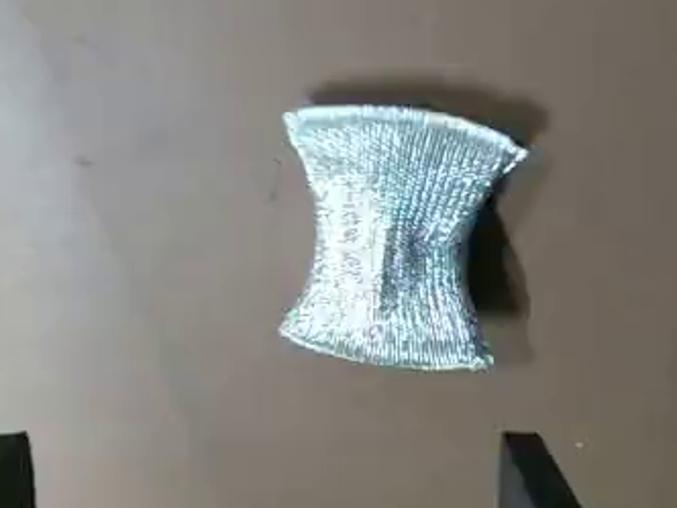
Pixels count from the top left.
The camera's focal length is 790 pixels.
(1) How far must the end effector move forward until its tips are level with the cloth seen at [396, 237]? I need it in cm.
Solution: approximately 18.2 centimeters
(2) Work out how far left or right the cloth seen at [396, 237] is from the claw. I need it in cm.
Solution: right 4.2 centimeters
